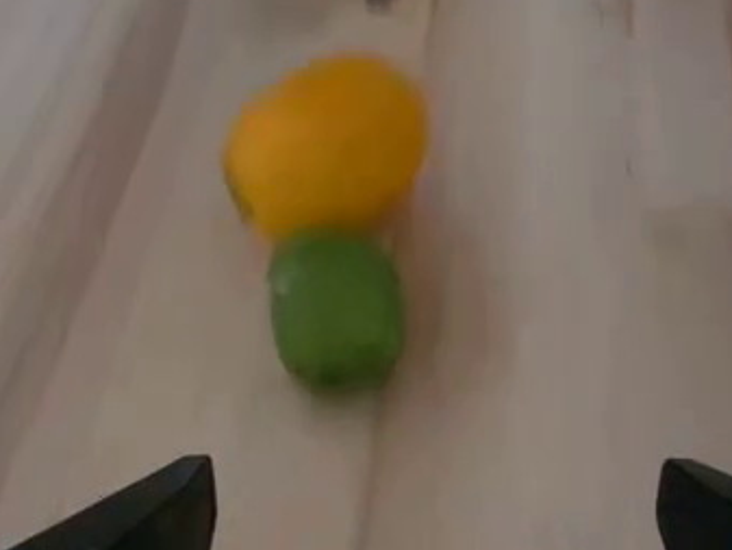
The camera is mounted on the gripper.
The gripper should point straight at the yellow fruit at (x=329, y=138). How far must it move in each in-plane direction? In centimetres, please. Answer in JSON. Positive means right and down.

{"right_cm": -2.9, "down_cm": -4.9}

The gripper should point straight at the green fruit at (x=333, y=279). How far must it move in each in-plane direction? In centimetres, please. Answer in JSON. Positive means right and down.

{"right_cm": -2.6, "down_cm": -0.9}

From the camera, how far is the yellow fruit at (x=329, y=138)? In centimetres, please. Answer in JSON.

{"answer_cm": 22.5}

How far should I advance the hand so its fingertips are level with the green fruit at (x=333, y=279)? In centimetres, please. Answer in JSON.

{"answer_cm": 11.3}

